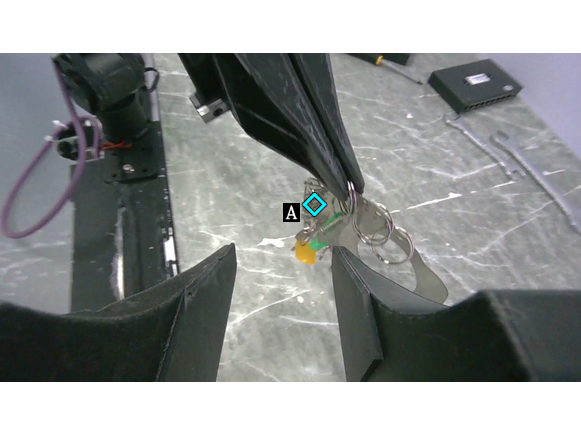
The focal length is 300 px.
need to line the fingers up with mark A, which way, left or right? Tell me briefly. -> To center on mark A, the arm must translate right.
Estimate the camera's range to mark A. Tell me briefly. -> Seen from the camera, mark A lies at a depth of 18.8 cm.
